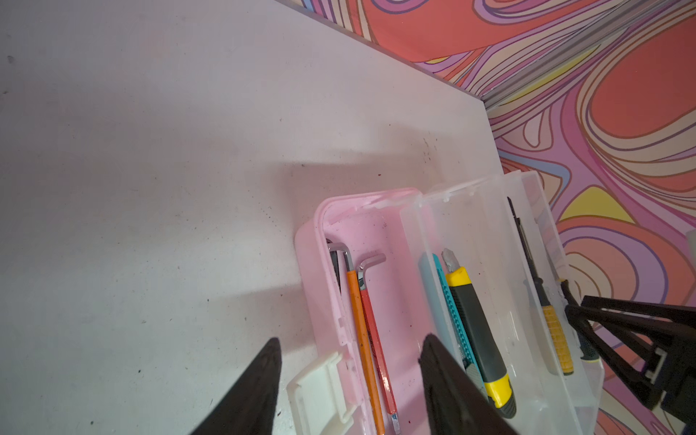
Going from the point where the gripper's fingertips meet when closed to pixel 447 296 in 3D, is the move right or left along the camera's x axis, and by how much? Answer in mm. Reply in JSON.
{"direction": "right", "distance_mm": 94}

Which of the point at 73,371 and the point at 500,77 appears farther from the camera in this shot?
the point at 500,77

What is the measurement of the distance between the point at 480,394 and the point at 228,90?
0.307 m

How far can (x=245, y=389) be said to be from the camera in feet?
0.220

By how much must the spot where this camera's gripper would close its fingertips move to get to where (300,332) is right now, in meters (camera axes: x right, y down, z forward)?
(-0.048, 0.059, 0.146)

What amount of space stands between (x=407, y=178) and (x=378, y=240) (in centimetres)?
12.4

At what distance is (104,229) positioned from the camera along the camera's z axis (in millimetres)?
179

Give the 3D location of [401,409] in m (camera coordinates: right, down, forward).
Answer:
(0.059, 0.212, 0.281)

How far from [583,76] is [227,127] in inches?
29.31

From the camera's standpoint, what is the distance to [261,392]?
0.072m

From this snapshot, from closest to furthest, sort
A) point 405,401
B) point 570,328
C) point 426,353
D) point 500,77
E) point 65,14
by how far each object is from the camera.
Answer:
point 426,353, point 65,14, point 570,328, point 405,401, point 500,77

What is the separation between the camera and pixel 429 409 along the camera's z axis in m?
0.087

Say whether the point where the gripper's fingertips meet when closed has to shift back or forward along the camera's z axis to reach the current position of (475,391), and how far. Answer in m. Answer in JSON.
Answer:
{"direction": "back", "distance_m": 0.026}

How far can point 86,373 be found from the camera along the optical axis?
158 mm

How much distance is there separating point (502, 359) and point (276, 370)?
9.95 inches

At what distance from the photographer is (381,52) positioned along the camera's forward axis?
0.440 m

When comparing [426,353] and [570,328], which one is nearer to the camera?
[426,353]

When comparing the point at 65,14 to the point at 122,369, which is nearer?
the point at 122,369

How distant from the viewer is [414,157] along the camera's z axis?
41.9 cm

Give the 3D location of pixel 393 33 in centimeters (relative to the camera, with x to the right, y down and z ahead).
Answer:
(8.2, -31.5, 45.4)

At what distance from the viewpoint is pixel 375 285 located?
0.302 m

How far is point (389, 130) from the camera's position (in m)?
0.398

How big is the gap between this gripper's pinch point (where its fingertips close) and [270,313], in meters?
0.159

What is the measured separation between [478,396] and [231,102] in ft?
0.970

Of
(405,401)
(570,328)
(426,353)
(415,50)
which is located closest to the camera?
(426,353)

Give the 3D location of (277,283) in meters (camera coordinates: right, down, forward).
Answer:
(-0.071, 0.064, 0.240)

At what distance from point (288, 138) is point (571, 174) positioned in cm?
65.2
